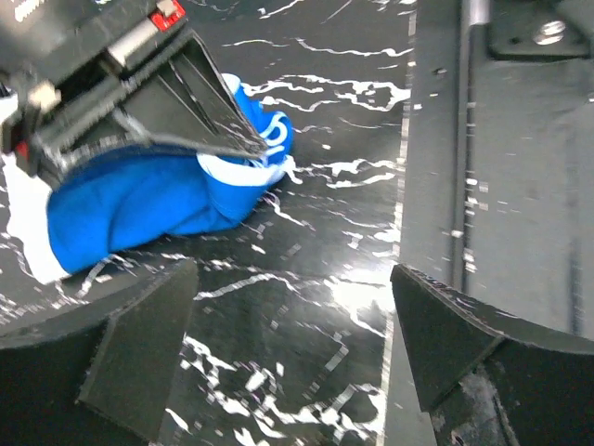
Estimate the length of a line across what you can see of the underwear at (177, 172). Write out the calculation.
Actual size ≈ 21.8 cm
Opposite edges: (22, 243), (290, 122)
Size in pixels = √((290 - 22)² + (243 - 122)²) = 294 px
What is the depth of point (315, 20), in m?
0.287
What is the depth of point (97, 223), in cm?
22.6
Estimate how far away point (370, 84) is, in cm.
26.5
